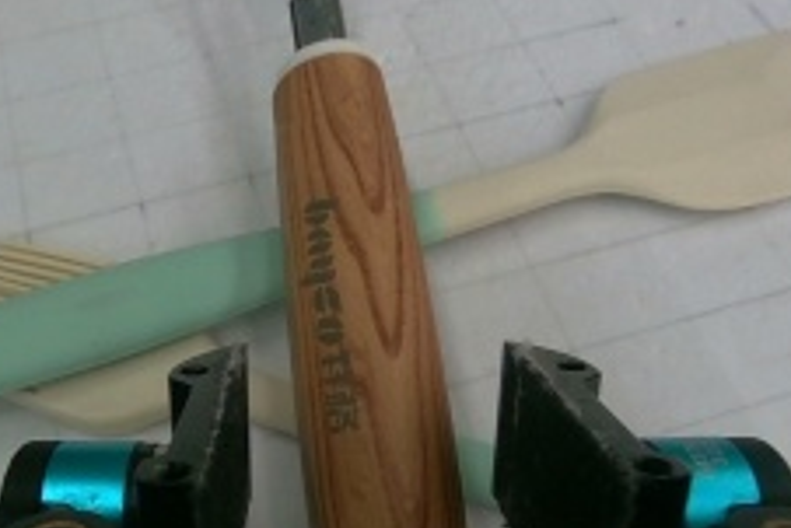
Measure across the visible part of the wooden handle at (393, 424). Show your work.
Real span ~ 2.0 cm
Edge pixels: (302, 438), (448, 417)
Apparent span = sqrt((448 - 302)**2 + (438 - 417)**2) = 148 px
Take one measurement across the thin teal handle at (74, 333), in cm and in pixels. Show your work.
Real span ~ 1.6 cm
Edge pixels: (58, 283), (86, 370)
Apparent span = sqrt((86 - 58)**2 + (370 - 283)**2) = 91 px
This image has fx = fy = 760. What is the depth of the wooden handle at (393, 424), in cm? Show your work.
Distance = focal length * real span / apparent span = 760 * 2.0 / 148 = 10.3 cm
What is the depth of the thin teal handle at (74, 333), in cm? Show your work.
Distance = focal length * real span / apparent span = 760 * 1.6 / 91 = 13.4 cm
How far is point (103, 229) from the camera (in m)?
0.16
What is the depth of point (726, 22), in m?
0.18
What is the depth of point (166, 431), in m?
0.13
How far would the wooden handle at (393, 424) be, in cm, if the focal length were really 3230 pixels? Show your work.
Distance = focal length * real span / apparent span = 3230 * 2.0 / 148 = 43.6 cm
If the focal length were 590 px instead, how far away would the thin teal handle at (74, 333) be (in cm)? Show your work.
Distance = focal length * real span / apparent span = 590 * 1.6 / 91 = 10.4 cm
